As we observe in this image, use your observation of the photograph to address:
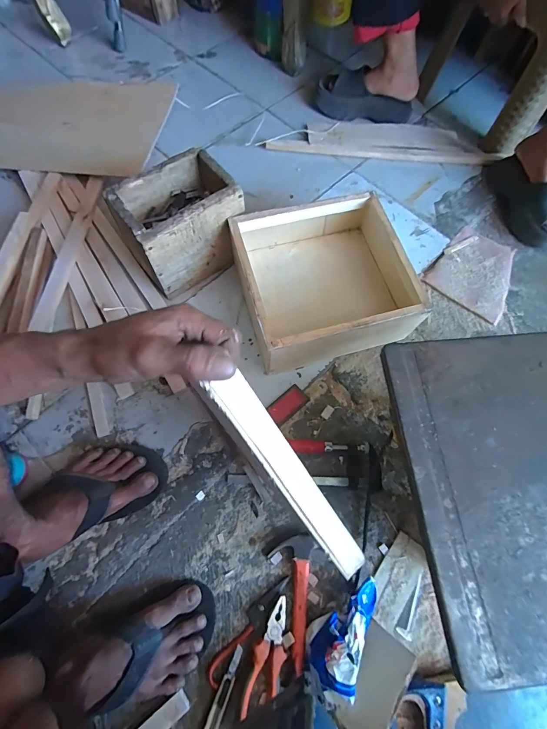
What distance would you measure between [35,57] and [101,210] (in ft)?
1.896

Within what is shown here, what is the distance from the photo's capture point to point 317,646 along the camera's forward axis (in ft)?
1.549

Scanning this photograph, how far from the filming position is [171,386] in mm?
610

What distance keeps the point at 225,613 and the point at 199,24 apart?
1493 millimetres

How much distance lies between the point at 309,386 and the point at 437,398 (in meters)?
0.278

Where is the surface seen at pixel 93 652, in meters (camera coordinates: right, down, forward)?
(-0.225, 0.360, 0.431)

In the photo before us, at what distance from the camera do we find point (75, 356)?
26.2 cm

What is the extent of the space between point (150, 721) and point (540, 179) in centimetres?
118.7

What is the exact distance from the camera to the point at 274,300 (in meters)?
0.690

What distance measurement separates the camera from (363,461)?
58.7 cm

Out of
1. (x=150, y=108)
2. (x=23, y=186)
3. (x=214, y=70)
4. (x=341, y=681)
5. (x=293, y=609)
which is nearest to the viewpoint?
(x=341, y=681)

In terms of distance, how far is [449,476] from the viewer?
1.184 ft

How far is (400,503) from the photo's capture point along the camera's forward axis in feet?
1.867

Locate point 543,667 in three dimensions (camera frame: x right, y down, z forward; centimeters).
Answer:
(23.5, 26.4, 30.0)

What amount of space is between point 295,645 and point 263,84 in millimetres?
1238

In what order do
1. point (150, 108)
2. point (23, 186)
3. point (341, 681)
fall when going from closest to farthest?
point (341, 681) < point (23, 186) < point (150, 108)

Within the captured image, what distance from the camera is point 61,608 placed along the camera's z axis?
1.651 ft

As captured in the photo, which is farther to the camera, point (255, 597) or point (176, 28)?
point (176, 28)

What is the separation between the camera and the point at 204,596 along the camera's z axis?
51.0 cm

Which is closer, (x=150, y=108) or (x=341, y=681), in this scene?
(x=341, y=681)

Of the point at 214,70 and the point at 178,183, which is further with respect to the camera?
the point at 214,70

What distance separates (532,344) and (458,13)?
902 millimetres

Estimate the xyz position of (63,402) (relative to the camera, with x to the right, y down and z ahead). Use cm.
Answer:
(-36.6, 6.7, 60.1)
